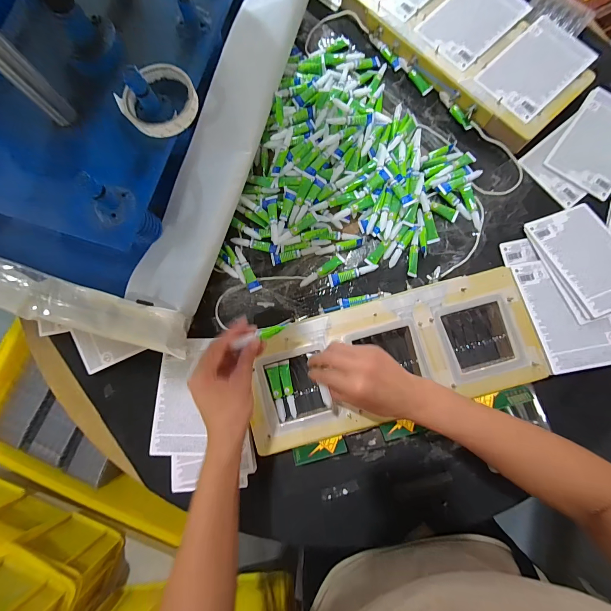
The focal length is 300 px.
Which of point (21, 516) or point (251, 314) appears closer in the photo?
point (251, 314)

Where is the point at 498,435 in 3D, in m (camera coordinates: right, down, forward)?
(0.206, 0.138, 0.318)

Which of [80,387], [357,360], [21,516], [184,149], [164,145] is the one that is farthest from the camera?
[21,516]

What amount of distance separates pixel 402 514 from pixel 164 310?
1.471ft

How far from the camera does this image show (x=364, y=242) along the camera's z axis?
0.498 metres

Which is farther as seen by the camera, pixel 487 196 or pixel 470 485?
pixel 487 196

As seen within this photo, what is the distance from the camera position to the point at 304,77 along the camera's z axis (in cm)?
52.6

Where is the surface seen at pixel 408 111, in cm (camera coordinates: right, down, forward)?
(17.7, -33.3, 51.3)

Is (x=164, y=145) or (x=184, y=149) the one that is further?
(x=184, y=149)

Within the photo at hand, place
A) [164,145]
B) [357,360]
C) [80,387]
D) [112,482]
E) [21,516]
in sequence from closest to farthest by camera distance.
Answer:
[357,360] → [164,145] → [80,387] → [21,516] → [112,482]

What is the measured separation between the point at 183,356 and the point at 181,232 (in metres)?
0.179

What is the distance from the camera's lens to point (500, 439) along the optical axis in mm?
316

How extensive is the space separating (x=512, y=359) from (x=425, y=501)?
0.785ft

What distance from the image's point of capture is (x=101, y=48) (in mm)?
378

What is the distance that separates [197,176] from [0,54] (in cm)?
21.0

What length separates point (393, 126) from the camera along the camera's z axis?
503 millimetres

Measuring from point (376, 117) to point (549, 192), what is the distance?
31.4 centimetres

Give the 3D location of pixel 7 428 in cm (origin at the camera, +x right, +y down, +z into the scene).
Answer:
(-68.2, 28.3, 68.4)

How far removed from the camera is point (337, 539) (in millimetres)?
442

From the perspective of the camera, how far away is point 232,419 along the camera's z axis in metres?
0.324

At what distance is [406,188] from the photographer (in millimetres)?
492

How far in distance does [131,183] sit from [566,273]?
2.030 ft

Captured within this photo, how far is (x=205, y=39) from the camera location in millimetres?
401
